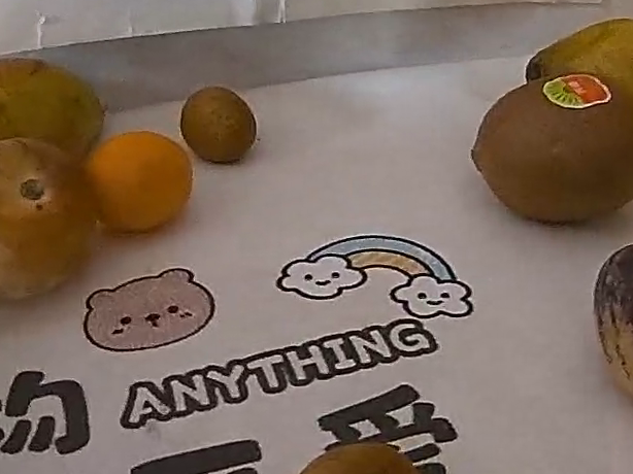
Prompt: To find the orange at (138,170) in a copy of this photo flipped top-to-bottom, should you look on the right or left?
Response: left

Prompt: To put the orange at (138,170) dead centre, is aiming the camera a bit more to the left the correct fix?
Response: yes

